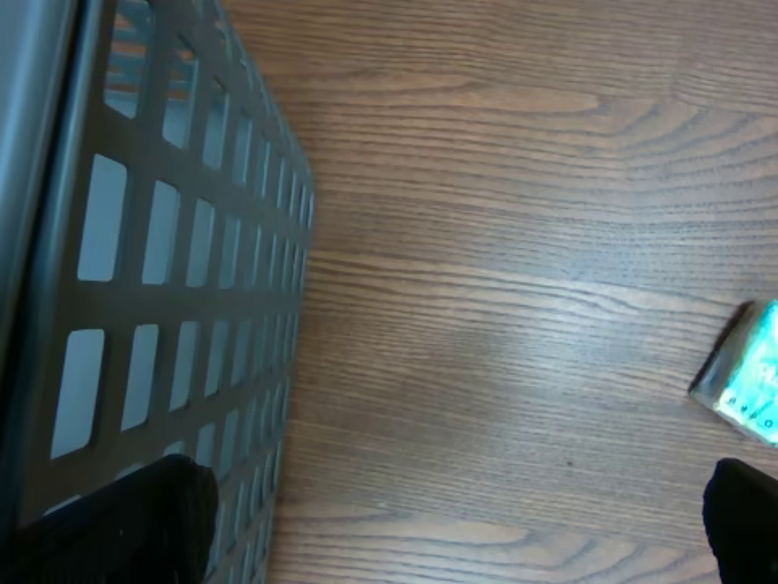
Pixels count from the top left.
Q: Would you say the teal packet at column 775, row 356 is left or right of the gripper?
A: Right.
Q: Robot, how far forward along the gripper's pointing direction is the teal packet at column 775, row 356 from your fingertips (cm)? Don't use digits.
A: Nineteen centimetres.
